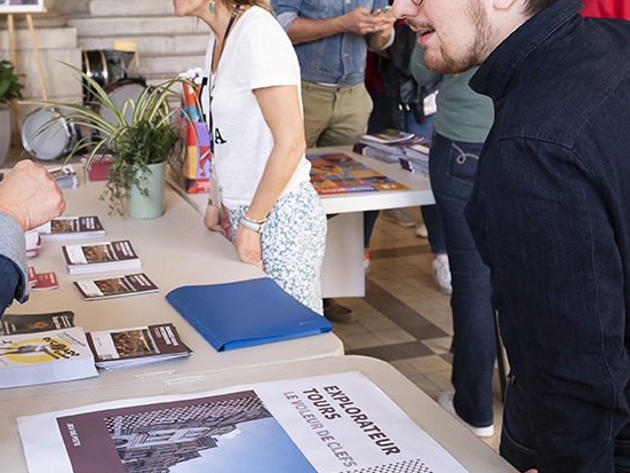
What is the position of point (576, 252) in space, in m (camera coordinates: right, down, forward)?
(0.32, 0.02, 1.23)

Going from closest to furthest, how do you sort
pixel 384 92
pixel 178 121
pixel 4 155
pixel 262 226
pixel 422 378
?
1. pixel 262 226
2. pixel 178 121
3. pixel 422 378
4. pixel 384 92
5. pixel 4 155

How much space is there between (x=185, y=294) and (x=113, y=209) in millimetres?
836

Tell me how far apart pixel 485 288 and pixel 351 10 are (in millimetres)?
1436

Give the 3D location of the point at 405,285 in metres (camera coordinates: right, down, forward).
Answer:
(0.46, 0.25, 5.09)

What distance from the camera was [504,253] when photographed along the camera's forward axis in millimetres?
1286

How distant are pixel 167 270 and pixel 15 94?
5.20 m

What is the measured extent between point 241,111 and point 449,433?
4.16 ft

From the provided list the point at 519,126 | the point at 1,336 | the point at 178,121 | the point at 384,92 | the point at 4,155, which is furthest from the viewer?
the point at 4,155

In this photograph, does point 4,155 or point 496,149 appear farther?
point 4,155

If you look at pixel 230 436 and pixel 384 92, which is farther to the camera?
pixel 384 92

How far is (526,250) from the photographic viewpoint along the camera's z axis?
1256mm

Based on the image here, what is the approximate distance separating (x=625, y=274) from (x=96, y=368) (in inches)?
39.3

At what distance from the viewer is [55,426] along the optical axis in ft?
5.25

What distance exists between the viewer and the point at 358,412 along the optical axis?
1.69m

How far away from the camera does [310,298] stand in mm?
2813

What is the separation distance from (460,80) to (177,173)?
102cm

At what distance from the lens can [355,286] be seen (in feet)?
13.2

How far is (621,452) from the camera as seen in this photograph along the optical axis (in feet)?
5.08

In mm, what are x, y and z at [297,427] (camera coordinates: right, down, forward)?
(-32, 313, 1625)

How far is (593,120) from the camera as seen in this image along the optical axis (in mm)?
1242

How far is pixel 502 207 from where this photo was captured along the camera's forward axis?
1.27 m

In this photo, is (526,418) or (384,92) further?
(384,92)
